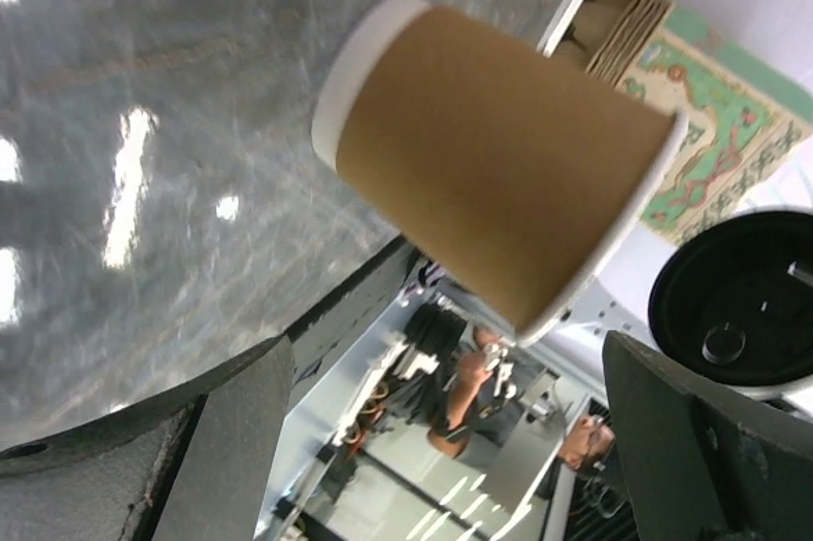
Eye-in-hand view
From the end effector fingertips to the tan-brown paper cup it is 2.0 inches.
